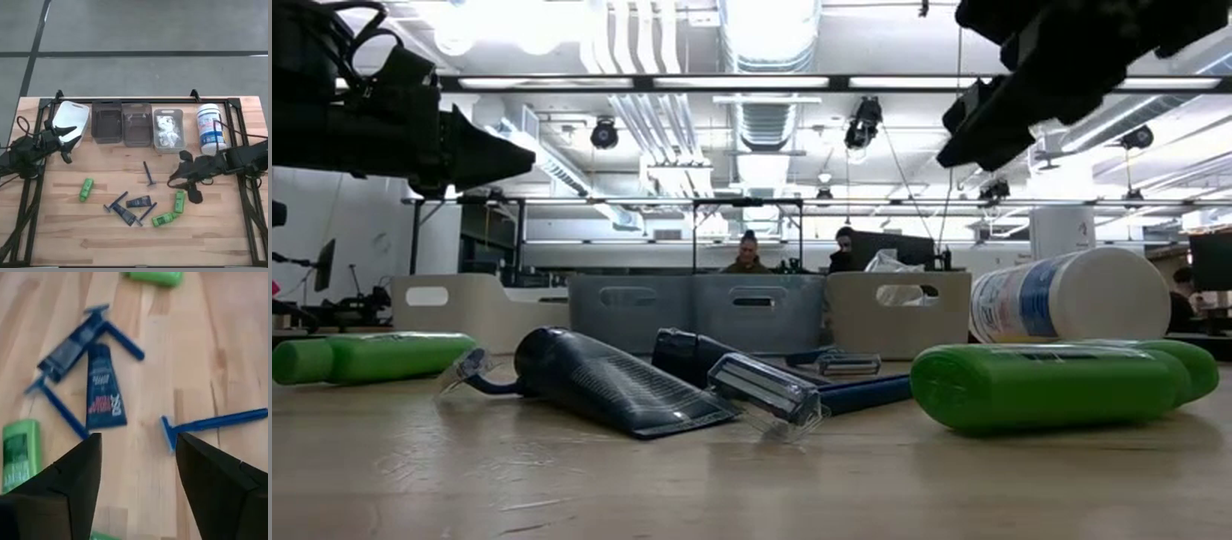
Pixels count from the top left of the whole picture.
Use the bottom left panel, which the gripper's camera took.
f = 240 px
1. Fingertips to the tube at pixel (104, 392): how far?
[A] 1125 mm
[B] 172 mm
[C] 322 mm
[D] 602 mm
B
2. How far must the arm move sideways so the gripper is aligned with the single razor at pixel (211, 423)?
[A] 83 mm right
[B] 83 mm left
A
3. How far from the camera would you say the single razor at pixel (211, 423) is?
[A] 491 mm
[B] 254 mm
B
